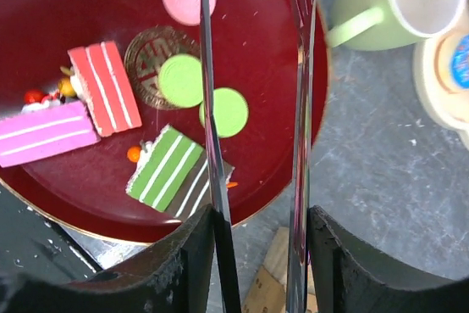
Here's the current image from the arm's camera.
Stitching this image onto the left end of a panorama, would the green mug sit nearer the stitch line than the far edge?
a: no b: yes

b

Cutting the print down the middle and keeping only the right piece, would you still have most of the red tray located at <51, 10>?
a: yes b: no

b

